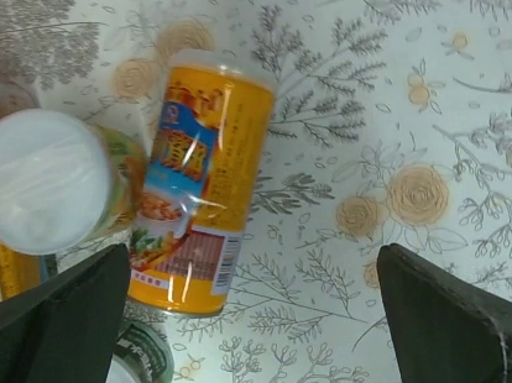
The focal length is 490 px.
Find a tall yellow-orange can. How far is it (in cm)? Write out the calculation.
Position in the image: (218, 106)
Endpoints: (171, 310), (227, 59)
Apparent span = sqrt((227 - 171)^2 + (310 - 59)^2) = 257 px
True span: about 13.8 cm
Depth = focal length * true span / apparent span = 490 * 13.8 / 257 = 26.3 cm
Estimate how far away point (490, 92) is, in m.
0.308
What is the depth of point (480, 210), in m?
0.310
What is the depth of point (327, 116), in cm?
31.7
